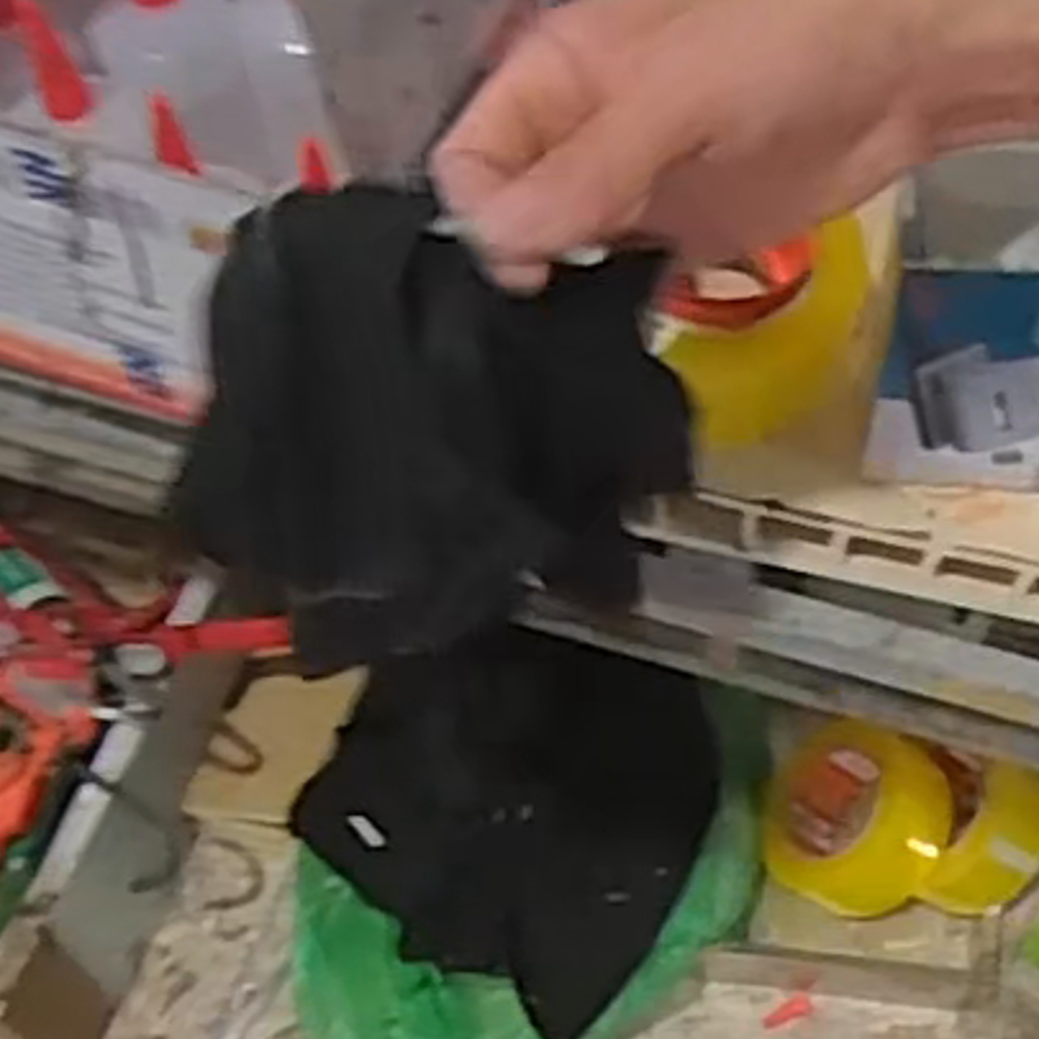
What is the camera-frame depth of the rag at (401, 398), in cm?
43.5
